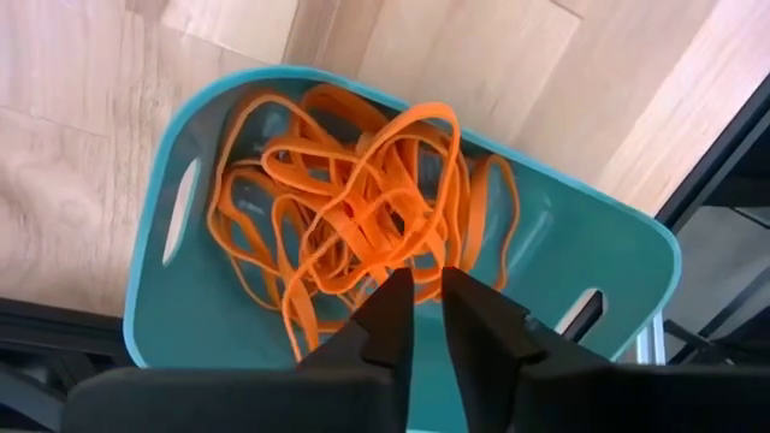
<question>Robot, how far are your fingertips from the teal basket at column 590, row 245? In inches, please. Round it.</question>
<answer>About 3 inches.</answer>
